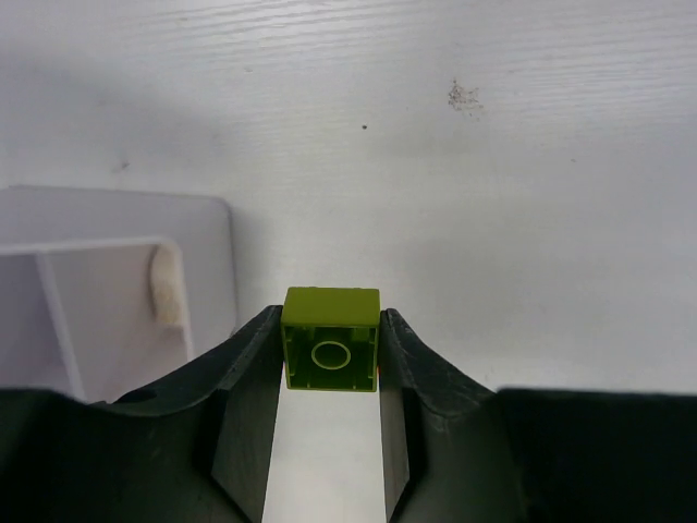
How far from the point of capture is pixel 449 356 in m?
0.277

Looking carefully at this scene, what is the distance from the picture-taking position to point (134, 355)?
0.236 meters

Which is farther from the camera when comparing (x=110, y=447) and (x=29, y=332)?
(x=29, y=332)

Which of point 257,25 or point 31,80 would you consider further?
point 31,80

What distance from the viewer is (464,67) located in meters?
0.207

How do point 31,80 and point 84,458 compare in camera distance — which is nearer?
point 84,458

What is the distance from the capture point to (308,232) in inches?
9.85

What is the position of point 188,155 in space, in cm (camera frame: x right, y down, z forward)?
(-8.7, -6.3, 23.8)

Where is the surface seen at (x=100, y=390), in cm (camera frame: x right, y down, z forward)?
(-12.1, 6.1, 21.0)

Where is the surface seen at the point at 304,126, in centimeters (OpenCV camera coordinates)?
(-2.1, -7.5, 22.6)

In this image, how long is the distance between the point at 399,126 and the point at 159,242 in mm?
131

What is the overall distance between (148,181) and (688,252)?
1.012ft

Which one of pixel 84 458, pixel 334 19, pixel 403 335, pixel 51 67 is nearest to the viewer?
pixel 84 458

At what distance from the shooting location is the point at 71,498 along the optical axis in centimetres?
4.1

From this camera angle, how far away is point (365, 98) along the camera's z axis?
0.712ft

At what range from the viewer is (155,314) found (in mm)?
258

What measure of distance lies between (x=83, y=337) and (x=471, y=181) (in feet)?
0.680

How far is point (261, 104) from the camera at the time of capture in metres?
0.223

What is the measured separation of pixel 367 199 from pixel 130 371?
16.1 cm

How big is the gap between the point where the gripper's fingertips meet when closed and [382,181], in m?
0.110

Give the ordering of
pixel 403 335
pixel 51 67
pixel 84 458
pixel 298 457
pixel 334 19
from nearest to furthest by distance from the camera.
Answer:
pixel 84 458
pixel 403 335
pixel 334 19
pixel 51 67
pixel 298 457

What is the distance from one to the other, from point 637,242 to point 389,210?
13.9cm

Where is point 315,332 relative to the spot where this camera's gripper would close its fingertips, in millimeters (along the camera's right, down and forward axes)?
(-4, 4, -12)

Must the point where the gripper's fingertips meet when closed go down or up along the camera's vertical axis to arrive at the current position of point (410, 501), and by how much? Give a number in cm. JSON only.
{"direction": "down", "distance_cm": 2.5}

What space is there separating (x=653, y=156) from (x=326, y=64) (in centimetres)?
17.4

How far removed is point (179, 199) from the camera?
0.241m

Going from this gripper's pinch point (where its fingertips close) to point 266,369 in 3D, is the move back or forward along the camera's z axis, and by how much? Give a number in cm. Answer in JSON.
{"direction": "back", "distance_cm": 3.6}
